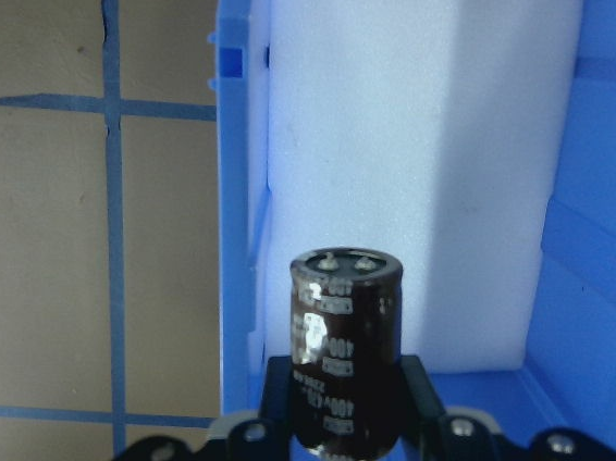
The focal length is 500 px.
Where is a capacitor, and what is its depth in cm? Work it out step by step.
Pixel: (347, 287)
Edge pixels: (292, 354), (398, 354)
Size in pixels = 398 − 292 = 106 px
True size ≈ 2.9 cm
Depth = focal length × true size ÷ size in pixels = 500 × 2.9 ÷ 106 = 13.7 cm
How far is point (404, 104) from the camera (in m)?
0.29
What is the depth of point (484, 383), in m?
0.34
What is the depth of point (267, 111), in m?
0.28
